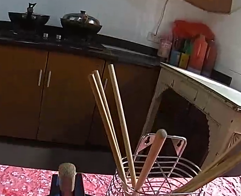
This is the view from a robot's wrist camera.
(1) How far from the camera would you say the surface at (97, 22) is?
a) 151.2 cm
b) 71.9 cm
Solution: a
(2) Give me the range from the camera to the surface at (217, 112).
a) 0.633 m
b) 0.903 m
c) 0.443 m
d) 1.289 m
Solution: b
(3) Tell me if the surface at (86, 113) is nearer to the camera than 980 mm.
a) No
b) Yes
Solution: a
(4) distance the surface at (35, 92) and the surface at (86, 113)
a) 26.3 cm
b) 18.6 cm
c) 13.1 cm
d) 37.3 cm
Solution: d
